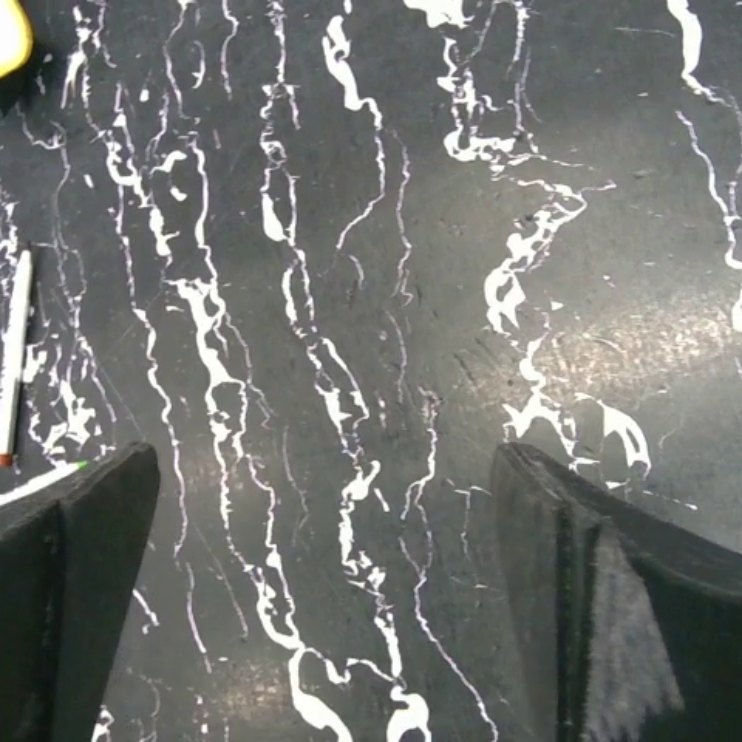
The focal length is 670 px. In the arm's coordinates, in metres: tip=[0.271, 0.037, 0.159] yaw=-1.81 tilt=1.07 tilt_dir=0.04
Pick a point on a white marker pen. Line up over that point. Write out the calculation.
White marker pen: pixel (19, 305)
Spot straight below the gripper: (489, 459)
Gap right in the picture ~ -0.278 m
Gap up in the picture ~ 0.093 m
Picture right, in the arm's axes = (cos(yaw), sin(yaw)) = (cos(-1.81), sin(-1.81)) = (-0.237, -0.972)
Picture up, in the arm's axes = (-sin(yaw), cos(yaw)) = (0.972, -0.237)
Move = gap right * picture right + gap up * picture up = -0.278 * (-0.237, -0.972) + 0.093 * (0.972, -0.237) = (0.156, 0.248) m
Goal = tip + move = (0.271, 0.037) + (0.156, 0.248) = (0.427, 0.285) m
Length of the move = sqrt(0.156**2 + 0.248**2) = 0.293 m
Lined up to begin with (within 0.02 m)? 0.293 >= 0.02, so no
